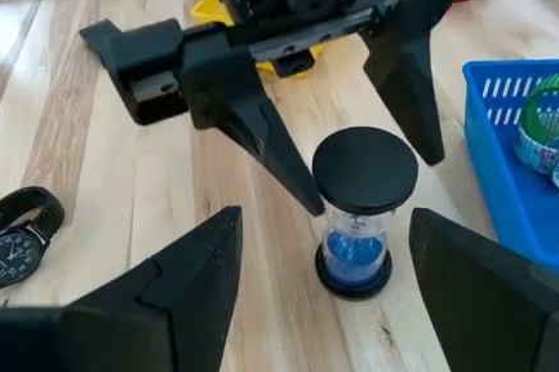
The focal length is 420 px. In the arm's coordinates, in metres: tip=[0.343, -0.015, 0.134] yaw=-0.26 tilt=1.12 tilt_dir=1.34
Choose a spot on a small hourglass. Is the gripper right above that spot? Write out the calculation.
Small hourglass: at (360, 215)
Spot straight below the gripper: below the image
Error right in the image ~ 0.017 m
Error up in the image ~ 0.042 m
Image right, in the arm's axes = (cos(yaw), sin(yaw)) = (cos(-0.26), sin(-0.26)) = (0.966, -0.257)
Image up, in the arm's axes = (-sin(yaw), cos(yaw)) = (0.257, 0.966)
Move = error right * image right + error up * image up = 0.017 * (0.966, -0.257) + 0.042 * (0.257, 0.966) = (0.027, 0.036) m
Goal = tip + move = (0.343, -0.015) + (0.027, 0.036) = (0.370, 0.021) m
Distance to move = sqrt(0.027**2 + 0.036**2) = 0.045 m
Lined up (within 0.02 m)? 0.045 >= 0.02, so no
